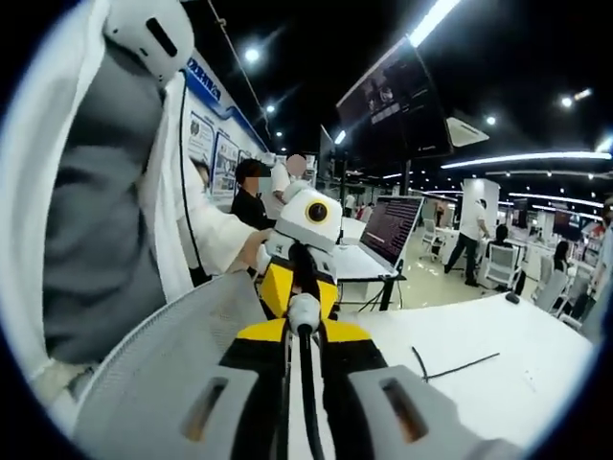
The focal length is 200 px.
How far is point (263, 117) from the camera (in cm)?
371.6
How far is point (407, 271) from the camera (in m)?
3.275
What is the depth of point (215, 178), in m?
2.546
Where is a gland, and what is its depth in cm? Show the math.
Pixel: (304, 312)
Opposite edges: (287, 314), (319, 314)
Apparent span = 319 - 287 = 32 px
Actual span ≈ 2.0 cm
Distance = focal length × actual span / apparent span = 200 × 2.0 / 32 = 12.5 cm
